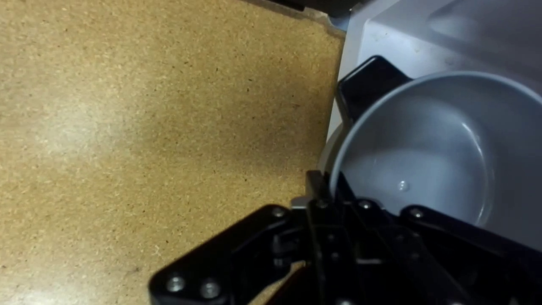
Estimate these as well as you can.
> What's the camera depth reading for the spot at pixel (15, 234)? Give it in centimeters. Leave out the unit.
24.4
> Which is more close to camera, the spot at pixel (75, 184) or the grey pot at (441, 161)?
grey pot at (441, 161)
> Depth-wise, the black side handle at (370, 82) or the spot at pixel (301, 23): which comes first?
black side handle at (370, 82)
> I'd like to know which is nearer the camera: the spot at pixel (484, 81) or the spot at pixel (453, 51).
spot at pixel (484, 81)
